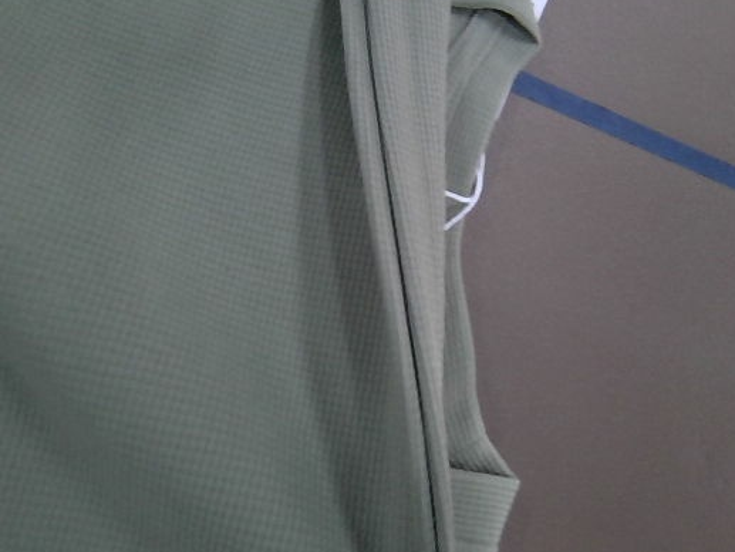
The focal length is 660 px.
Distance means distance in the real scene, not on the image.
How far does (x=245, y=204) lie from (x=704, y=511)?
0.183 meters

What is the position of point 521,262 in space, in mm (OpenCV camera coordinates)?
(52, -5, 222)

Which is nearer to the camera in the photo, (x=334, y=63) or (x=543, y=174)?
(x=334, y=63)

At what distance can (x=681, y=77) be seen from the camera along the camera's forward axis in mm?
265

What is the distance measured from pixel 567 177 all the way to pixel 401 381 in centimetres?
11.5

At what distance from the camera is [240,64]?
7.80 inches

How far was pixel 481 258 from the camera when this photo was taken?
217mm

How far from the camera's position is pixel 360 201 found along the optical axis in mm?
190

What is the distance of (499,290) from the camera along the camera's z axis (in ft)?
0.710

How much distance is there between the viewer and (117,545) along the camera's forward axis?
6.22 inches

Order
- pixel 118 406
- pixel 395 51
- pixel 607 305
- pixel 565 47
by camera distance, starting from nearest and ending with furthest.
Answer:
pixel 118 406, pixel 395 51, pixel 607 305, pixel 565 47

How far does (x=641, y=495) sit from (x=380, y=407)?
0.350 ft

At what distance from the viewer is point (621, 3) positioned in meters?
0.264

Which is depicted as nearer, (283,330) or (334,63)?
(283,330)

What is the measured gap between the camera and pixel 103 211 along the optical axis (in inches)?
6.76

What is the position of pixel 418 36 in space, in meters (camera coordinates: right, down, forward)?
(0.015, -0.071, 0.196)

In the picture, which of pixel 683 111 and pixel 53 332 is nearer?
pixel 53 332

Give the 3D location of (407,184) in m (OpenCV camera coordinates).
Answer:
(0.011, -0.025, 0.178)

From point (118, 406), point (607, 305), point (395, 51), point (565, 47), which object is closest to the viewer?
point (118, 406)

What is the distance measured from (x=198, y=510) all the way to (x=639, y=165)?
195 millimetres

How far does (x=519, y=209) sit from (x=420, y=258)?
69mm

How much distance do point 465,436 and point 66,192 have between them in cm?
12.6

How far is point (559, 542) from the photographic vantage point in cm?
20.2
